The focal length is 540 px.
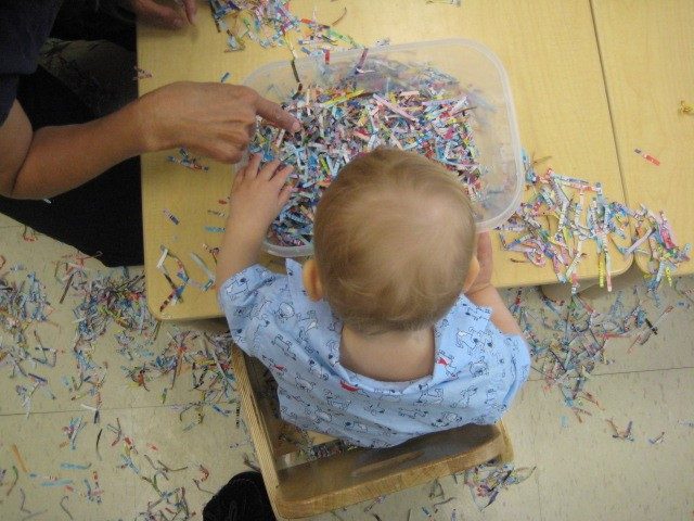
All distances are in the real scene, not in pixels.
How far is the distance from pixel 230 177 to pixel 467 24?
53 cm

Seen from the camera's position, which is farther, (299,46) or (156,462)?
(156,462)

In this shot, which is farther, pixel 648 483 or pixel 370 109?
pixel 648 483

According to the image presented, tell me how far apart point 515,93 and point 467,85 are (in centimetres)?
9

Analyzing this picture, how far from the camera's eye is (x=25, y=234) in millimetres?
1708

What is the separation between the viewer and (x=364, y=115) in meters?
0.98

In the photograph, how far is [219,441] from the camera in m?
1.58

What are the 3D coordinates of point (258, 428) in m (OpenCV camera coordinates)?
(-0.15, 0.28, 0.91)

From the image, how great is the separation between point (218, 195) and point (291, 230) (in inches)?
5.8

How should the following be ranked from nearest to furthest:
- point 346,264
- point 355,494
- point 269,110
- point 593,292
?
point 346,264
point 355,494
point 269,110
point 593,292

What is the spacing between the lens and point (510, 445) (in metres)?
0.83

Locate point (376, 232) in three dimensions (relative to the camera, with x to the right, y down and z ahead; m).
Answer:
(0.03, -0.03, 0.63)

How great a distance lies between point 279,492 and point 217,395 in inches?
30.4

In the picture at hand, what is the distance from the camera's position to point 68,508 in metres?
1.57

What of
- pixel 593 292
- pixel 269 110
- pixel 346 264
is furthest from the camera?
pixel 593 292

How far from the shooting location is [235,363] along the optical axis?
93 cm

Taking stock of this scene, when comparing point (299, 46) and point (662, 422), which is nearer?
point (299, 46)

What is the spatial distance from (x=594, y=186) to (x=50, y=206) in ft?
3.68

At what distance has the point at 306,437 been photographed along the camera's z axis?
1201 mm

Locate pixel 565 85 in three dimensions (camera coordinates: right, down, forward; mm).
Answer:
(402, -322, 1003)

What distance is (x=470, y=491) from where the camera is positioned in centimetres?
152

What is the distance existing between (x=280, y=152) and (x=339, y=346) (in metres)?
0.37

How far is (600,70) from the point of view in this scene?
1.01 m
